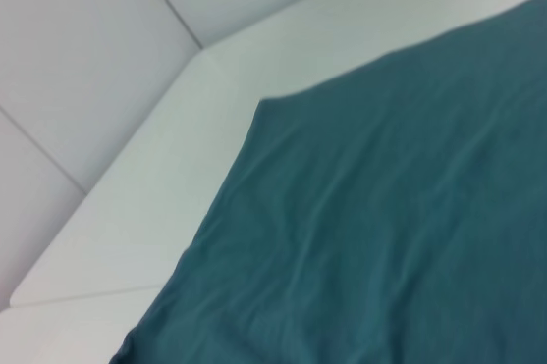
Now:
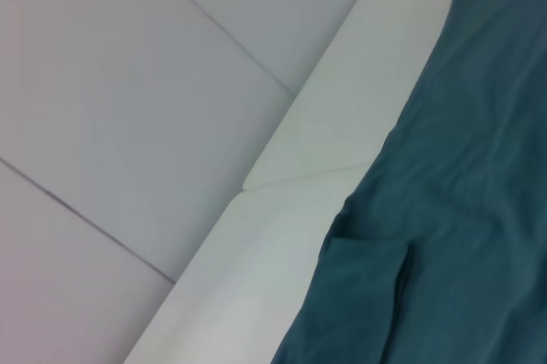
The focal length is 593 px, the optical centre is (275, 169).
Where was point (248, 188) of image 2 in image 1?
[17, 305]
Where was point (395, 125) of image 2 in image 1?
[192, 241]
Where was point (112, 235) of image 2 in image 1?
out of view
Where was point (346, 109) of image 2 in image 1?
[140, 216]
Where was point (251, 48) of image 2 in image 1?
[37, 137]
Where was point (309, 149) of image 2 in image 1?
[94, 261]
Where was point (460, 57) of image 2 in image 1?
[262, 172]
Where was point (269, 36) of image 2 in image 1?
[60, 125]
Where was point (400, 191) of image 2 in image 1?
[191, 326]
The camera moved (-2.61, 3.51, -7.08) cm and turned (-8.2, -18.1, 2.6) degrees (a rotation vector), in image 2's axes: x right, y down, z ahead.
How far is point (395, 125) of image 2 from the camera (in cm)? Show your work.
In image 1: (192, 241)
Lens distortion: small
Corrected for the turn = (192, 241) rotated by (8.2, 18.1, -2.6) degrees = (383, 155)
Parallax in y = 155 - 125 = 30 px
Pixels from centre = 155 - 169 = -14 px
Depth = (focal length * move down - pixels from centre * move ahead) / parallax = (593 * 3.51 - (-14) * (-7.08)) / 30 = (2081.43 - 99.12) / 30 = 1982.31 / 30 = 66.1 cm
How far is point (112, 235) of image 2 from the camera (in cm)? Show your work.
In image 1: out of view, so can't triangulate
Depth ~ 89.3 cm
